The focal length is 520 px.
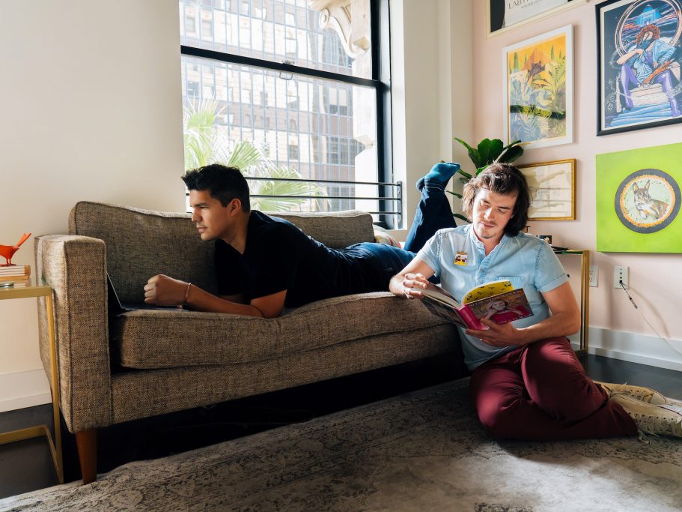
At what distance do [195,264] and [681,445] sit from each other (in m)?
1.77

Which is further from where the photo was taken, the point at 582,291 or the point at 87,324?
the point at 582,291

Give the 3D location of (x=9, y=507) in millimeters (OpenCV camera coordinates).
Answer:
(-801, 606, 1257)

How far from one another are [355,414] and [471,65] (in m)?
2.74

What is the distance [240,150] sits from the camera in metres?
2.98

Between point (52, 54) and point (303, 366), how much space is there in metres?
1.67

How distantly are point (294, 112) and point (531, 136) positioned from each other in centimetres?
148

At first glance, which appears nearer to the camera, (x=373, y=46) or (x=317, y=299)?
(x=317, y=299)

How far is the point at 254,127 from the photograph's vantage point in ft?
9.97

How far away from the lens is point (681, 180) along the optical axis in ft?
8.17

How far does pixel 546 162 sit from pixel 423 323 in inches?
65.3

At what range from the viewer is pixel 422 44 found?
3499 millimetres

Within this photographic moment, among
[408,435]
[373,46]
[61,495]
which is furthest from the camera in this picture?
[373,46]

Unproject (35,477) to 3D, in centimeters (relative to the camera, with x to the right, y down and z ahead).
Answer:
(-85, 62, 145)

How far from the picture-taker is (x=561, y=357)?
1.59m

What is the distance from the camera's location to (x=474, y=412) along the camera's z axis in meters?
1.82

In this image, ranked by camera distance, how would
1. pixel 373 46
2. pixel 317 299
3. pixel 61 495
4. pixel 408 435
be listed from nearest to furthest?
pixel 61 495, pixel 408 435, pixel 317 299, pixel 373 46

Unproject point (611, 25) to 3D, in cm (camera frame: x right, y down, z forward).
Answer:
(145, -124, 276)

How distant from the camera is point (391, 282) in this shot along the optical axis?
1.99m

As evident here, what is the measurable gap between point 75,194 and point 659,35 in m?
2.87

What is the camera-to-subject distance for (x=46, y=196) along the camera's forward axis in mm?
2154

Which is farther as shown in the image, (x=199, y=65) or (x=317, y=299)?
(x=199, y=65)

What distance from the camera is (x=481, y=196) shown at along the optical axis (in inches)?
68.9
